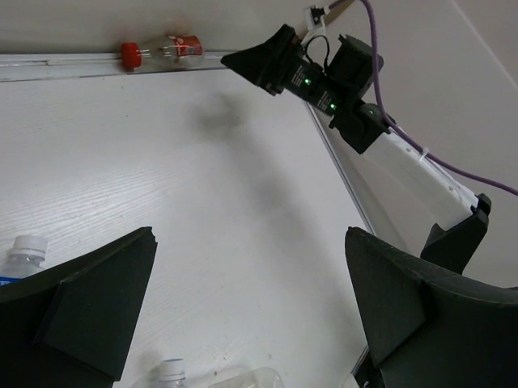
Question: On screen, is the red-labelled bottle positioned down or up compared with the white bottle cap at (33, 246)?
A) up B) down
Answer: A

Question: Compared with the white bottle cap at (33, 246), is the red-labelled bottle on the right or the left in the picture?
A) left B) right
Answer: B

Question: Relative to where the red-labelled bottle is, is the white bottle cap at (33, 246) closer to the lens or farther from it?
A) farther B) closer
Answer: B

